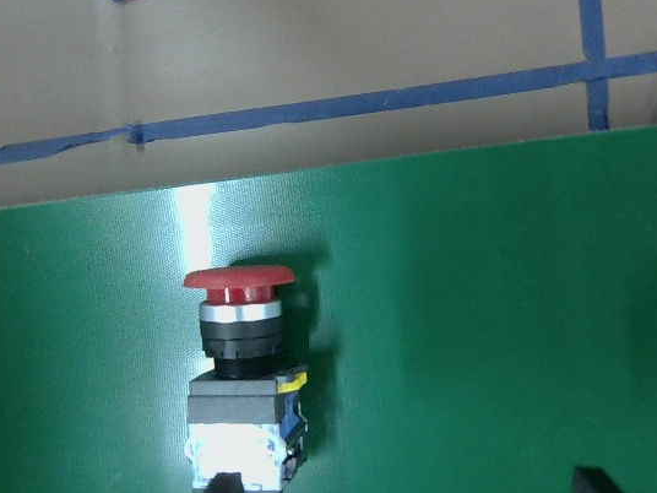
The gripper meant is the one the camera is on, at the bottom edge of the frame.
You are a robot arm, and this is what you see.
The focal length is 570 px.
### With depth held fixed, what translation aligns the gripper with the red-capped button?
5 cm left and 5 cm up, roughly.

### What is the projected distance from the fingertips to the red-capped button along the approach direction?
Roughly 5 cm.

